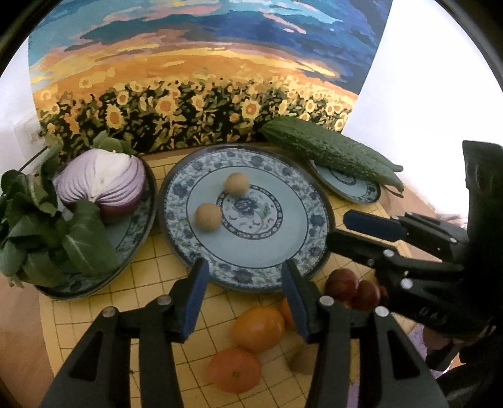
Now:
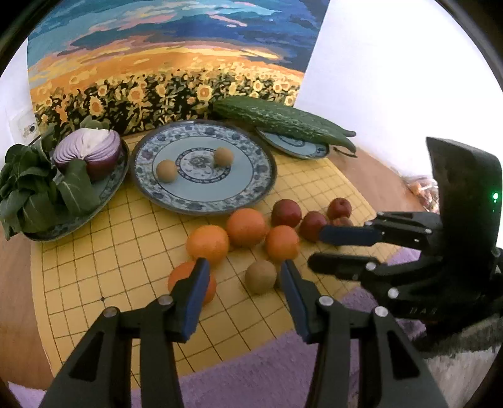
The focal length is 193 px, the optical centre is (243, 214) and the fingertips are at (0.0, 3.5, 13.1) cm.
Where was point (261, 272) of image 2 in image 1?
[310, 356]
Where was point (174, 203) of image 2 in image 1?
[217, 271]
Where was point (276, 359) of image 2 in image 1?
out of view
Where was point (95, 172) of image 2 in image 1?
[112, 217]
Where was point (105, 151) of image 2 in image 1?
[125, 191]
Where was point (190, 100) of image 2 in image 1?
[232, 118]
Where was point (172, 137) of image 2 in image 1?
[211, 165]
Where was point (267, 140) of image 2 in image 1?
[320, 177]
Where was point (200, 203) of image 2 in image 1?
[248, 270]
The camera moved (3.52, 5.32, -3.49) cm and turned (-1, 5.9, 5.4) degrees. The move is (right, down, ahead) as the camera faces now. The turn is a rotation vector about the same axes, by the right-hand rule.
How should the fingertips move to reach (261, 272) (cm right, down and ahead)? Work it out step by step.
In image 1: (310, 356)
Lens distortion: too large to triangulate
Depth by eye ≈ 14.4 cm
Right of the camera ≈ 1.4 cm
Down from the camera ≈ 4.5 cm
From the fingertips = (right, down, depth) - fingertips = (1.4, 4.5, 14.4) - (0.0, 3.5, 13.1) = (1.4, 1.0, 1.3) cm
Is that point where the fingertips would close? maybe
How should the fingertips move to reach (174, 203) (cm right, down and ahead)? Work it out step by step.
In image 1: (217, 271)
Lens distortion: small
Without the rotation = (217, 271) rotated by (1, -5.9, -5.4) degrees = (202, 272)
Parallax in y = 272 - 203 = 69 px
Pixels from centre = 272 - 214 = 58 px
Depth = (focal length · move down - pixels from centre · move ahead) / parallax = (193 · 5.32 - 58 · (-3.49)) / 69 = (1026.76 - (-202.42)) / 69 = 1229.18 / 69 = 17.8 cm
Right of the camera ≈ -6.7 cm
Down from the camera ≈ -1.0 cm
From the fingertips = (right, down, depth) - fingertips = (-6.7, -1.0, 17.8) - (0.0, 3.5, 13.1) = (-6.7, -4.5, 4.7) cm
Is that point where the fingertips would close? no
